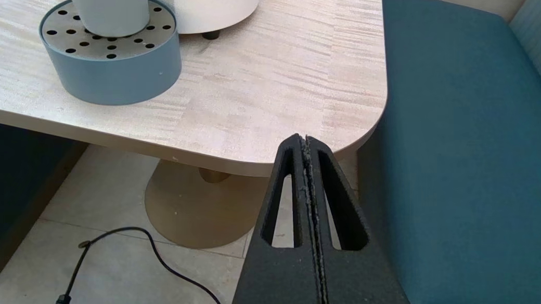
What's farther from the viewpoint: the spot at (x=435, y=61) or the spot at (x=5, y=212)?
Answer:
The spot at (x=435, y=61).
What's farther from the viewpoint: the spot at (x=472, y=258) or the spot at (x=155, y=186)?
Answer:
The spot at (x=155, y=186).
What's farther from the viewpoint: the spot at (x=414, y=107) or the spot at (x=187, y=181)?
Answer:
The spot at (x=187, y=181).
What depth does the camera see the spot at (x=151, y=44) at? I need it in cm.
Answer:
~29.6 centimeters.
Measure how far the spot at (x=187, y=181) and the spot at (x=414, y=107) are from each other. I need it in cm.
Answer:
~69.2 centimeters.
